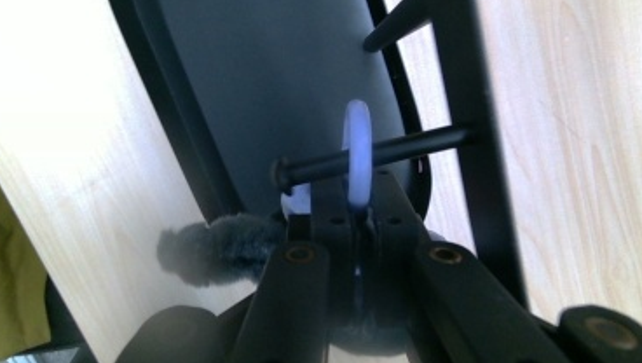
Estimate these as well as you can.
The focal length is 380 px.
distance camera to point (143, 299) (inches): 12.2
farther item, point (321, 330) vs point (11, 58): point (11, 58)
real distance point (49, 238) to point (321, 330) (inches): 12.8
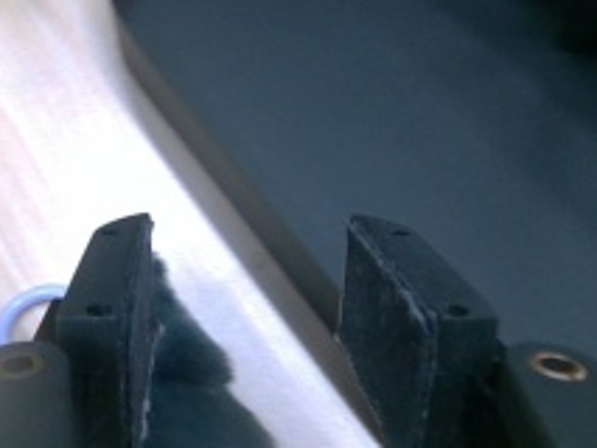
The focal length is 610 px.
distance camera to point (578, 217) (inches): 8.2
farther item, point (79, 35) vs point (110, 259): point (79, 35)
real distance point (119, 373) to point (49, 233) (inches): 5.1
